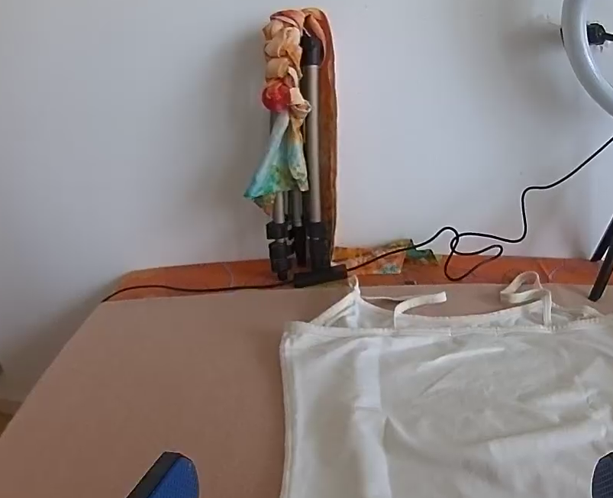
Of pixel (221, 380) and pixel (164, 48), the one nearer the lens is pixel (221, 380).
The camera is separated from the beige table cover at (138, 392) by 43.5 centimetres.
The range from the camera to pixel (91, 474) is 34.0 centimetres.
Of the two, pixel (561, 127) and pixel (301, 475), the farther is pixel (561, 127).
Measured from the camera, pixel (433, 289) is 55.6 centimetres away.
